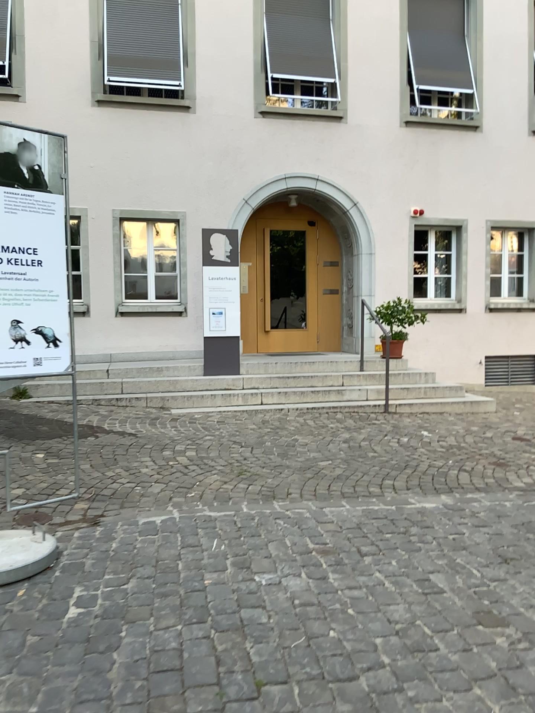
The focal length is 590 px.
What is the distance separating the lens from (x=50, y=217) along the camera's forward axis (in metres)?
3.19

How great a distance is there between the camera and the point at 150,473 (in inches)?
187

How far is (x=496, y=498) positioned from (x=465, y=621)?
2.06 meters

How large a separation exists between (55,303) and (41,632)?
163cm

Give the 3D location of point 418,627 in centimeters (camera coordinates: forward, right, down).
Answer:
(246, 63, 115)

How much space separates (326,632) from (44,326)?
2.07 metres

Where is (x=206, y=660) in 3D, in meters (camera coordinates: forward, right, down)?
(2.17, -0.22, 1.14)

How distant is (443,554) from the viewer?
10.8ft

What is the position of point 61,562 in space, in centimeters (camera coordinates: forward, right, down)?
(305, -105, 110)

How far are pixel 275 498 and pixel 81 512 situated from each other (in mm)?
1350

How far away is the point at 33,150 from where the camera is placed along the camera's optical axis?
312 centimetres

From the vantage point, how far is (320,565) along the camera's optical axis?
3.09 m

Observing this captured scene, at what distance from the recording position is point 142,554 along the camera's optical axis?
3.17 m

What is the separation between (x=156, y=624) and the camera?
2426 mm

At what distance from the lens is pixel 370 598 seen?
8.85 feet

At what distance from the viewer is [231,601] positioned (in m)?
2.64
